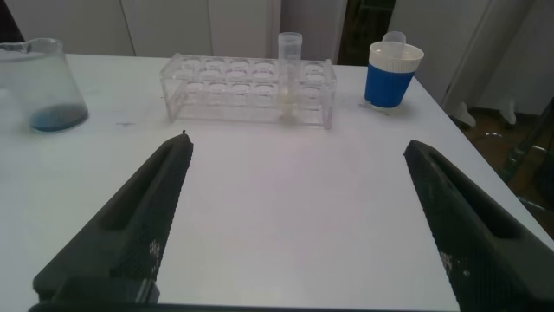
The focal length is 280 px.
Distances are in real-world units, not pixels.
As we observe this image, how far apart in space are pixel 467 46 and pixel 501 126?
689 mm

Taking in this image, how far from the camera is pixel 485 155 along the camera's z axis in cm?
151.8

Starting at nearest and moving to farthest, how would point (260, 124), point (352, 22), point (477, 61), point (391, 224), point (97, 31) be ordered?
point (391, 224)
point (260, 124)
point (97, 31)
point (477, 61)
point (352, 22)

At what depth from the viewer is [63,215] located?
0.283 metres

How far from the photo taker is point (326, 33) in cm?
117.7

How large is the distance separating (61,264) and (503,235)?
114 millimetres

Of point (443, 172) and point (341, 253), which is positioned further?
point (341, 253)

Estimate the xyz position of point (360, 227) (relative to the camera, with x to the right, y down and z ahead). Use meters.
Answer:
(0.086, 0.068, 0.282)

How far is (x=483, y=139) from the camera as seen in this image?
5.341ft

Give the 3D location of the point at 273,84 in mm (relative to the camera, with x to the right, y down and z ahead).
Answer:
(-1, -103, 387)

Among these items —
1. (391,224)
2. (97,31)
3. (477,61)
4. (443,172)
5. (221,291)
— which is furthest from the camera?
(477,61)

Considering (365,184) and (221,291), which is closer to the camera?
(221,291)

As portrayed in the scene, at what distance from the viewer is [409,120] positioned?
0.439 m

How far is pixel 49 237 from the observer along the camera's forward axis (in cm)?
26.3

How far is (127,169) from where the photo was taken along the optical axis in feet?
1.103

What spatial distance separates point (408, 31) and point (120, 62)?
4.617ft

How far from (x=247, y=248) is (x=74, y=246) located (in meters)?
0.200

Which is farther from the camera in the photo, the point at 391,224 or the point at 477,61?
the point at 477,61

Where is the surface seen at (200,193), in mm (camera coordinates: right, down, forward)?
(-82, 38, 310)

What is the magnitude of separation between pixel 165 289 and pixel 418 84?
1.770 feet

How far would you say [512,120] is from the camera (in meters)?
1.720

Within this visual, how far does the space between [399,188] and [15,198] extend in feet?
1.391

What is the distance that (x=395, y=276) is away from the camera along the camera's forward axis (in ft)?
0.798
